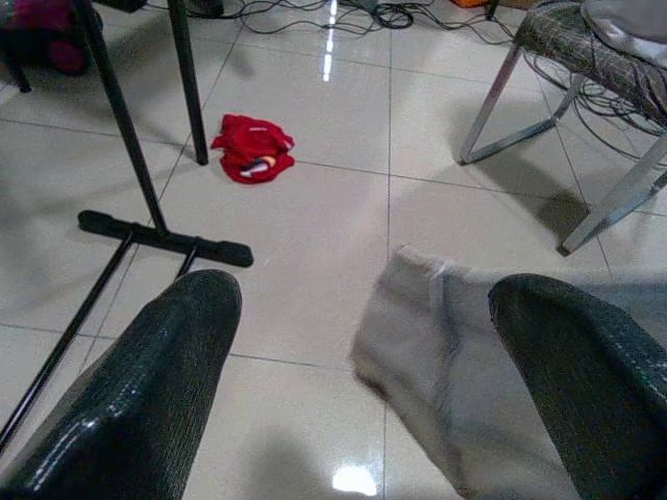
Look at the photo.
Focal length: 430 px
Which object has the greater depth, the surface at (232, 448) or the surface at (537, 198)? surface at (537, 198)
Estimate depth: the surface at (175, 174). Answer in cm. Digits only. 105.6
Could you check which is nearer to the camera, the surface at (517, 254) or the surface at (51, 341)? surface at (51, 341)
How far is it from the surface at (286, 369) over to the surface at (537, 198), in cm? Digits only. 80.4
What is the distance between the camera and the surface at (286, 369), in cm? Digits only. 81.6
